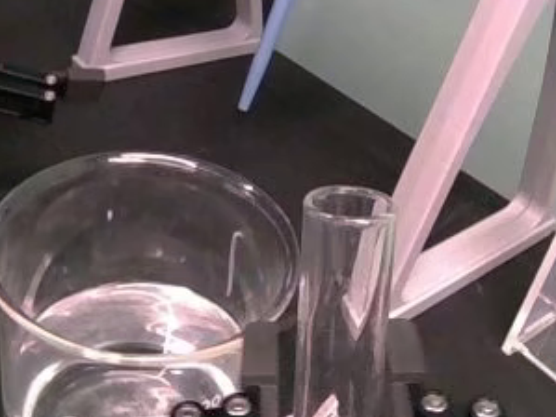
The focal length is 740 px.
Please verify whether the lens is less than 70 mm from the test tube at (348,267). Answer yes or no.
No.

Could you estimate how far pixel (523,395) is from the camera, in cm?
36

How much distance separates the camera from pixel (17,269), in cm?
23

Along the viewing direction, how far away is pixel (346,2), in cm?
95

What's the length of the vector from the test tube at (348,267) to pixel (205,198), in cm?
13

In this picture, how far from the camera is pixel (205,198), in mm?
264

